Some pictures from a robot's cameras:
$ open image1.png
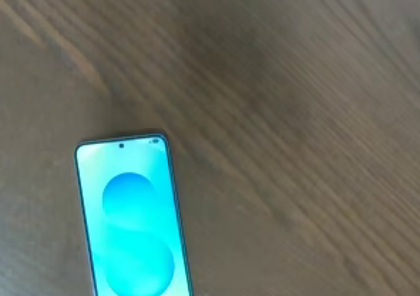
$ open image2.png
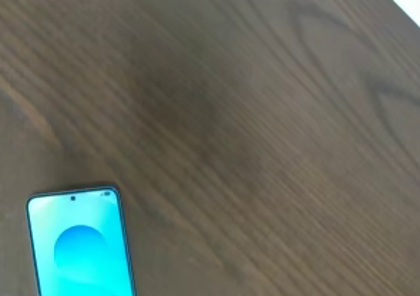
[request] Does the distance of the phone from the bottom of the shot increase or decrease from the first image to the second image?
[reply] decrease
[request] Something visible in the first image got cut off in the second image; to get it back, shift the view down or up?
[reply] down
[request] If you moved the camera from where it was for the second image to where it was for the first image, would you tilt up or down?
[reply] down
